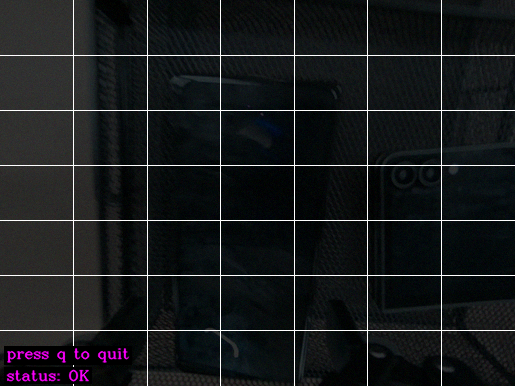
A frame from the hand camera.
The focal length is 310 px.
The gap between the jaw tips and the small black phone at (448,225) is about 11.2 centimeters.
